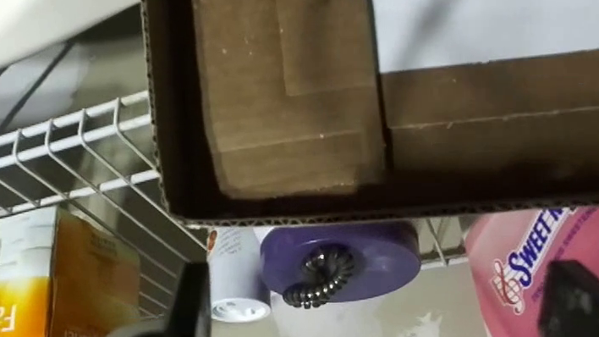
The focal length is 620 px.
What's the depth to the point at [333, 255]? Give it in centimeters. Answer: 31.6
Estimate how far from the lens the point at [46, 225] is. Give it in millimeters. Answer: 401
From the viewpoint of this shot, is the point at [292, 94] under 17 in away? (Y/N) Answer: Y.
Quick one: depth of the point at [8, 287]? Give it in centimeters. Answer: 38.6
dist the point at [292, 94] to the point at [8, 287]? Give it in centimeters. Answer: 25.6
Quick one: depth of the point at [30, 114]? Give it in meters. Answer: 0.875
